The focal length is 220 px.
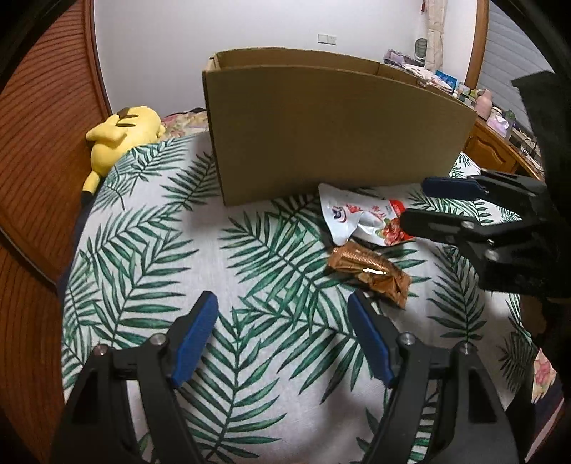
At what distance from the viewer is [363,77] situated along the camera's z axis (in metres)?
0.120

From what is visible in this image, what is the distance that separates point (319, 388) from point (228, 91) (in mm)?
195

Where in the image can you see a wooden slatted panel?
(46, 150)

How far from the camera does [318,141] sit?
165mm

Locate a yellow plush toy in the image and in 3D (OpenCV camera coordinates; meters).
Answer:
[118,132], at (-0.583, -0.366, 0.542)

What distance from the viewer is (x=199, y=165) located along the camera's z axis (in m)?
0.243

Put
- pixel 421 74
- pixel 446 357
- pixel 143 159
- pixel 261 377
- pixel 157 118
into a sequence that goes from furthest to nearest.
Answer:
pixel 421 74 > pixel 157 118 > pixel 143 159 > pixel 261 377 > pixel 446 357

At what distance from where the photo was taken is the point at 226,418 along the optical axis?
0.095m

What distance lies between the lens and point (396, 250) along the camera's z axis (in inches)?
6.99

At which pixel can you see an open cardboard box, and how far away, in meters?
[335, 132], 0.161 meters

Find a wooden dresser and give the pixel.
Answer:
(496, 146)

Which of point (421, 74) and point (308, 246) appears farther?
point (421, 74)

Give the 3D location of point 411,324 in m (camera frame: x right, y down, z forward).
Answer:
(0.096, 0.067, 0.135)

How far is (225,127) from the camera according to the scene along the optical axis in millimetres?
136

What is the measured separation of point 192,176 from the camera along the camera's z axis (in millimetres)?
230

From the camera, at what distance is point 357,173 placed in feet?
0.678

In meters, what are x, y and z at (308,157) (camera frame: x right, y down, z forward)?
(0.021, -0.067, 0.176)

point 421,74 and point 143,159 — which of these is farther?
point 421,74

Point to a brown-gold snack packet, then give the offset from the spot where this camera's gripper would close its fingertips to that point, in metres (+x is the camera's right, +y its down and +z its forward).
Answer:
(371, 271), offset (0.064, -0.009, 0.019)

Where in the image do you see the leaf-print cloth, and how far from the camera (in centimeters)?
(178, 257), 16.4 centimeters

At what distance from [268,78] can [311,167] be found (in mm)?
90

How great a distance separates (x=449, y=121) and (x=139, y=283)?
1.126 ft

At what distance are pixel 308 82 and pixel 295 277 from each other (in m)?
0.139
